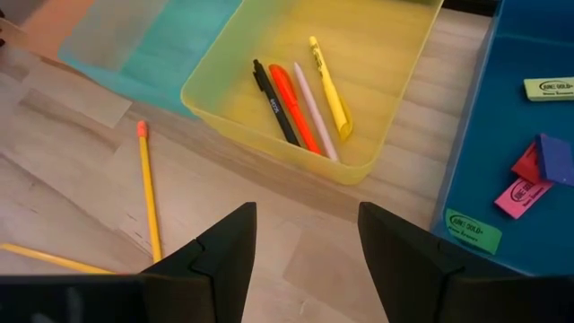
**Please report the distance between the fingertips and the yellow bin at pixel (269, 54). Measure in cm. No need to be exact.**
About 29 cm.

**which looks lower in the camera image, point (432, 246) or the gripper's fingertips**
Point (432, 246).

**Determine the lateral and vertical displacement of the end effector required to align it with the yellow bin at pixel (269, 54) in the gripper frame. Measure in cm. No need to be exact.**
3 cm to the left and 5 cm up.

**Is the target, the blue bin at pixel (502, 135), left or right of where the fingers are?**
Right.

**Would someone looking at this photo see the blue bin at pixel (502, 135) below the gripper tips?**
No.

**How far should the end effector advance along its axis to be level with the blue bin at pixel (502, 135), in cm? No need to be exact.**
About 16 cm.

